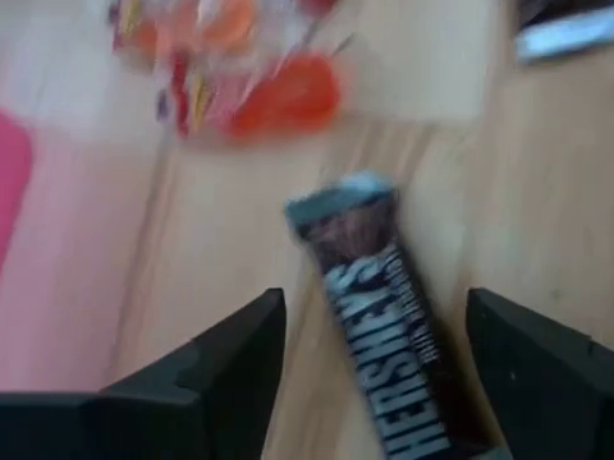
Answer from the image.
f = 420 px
> I'm checking: the point at (356, 165) further than 20 centimeters from the camera?
no
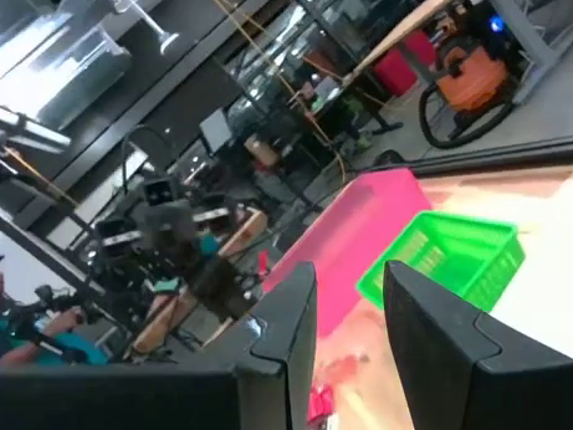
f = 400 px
> I'm checking: the point at (456, 333) further than 3 centimeters from the camera?
yes
